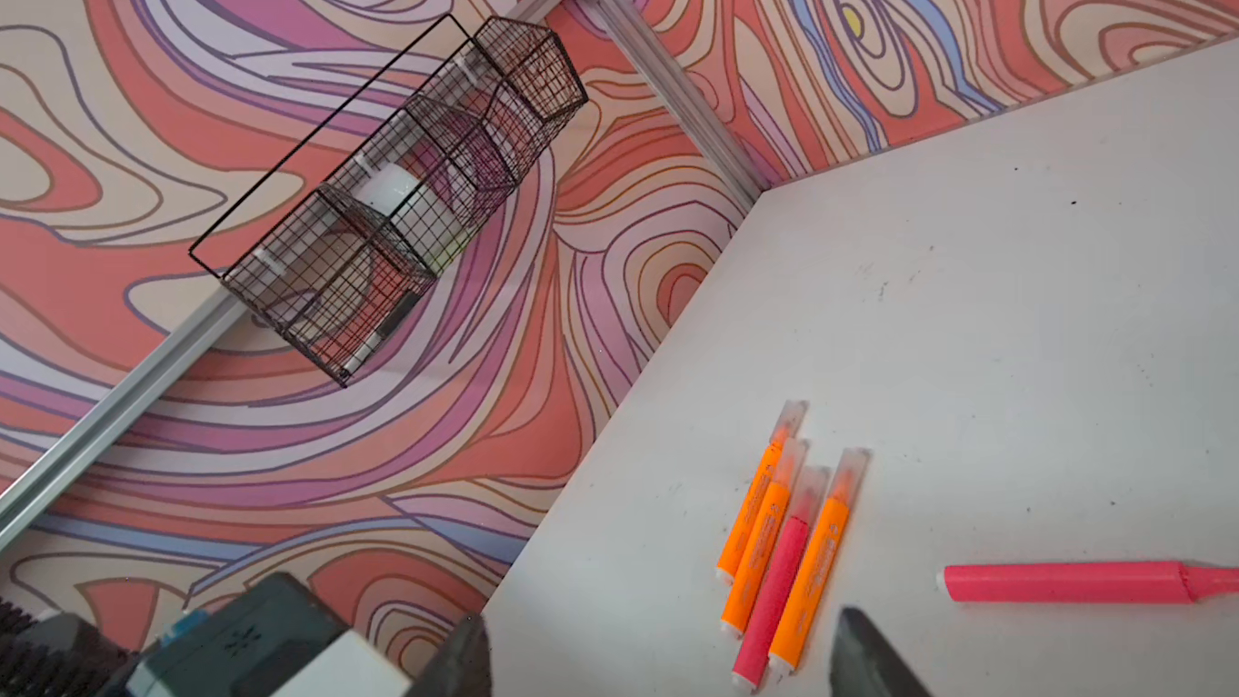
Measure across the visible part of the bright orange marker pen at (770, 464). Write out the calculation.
True size: about 14.1 cm
Edges: (721, 578), (798, 400)
Size in pixels = sqrt((798 - 721)^2 + (578 - 400)^2) = 194 px
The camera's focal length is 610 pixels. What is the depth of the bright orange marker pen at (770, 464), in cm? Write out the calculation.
Distance from the camera = focal length * true size / size in pixels = 610 * 14.1 / 194 = 44.3 cm
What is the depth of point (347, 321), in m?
0.63
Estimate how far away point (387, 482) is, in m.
0.66
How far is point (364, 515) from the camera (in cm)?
64.2
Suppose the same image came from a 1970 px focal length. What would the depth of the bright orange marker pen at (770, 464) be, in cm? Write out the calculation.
Distance from the camera = focal length * true size / size in pixels = 1970 * 14.1 / 194 = 143.2 cm
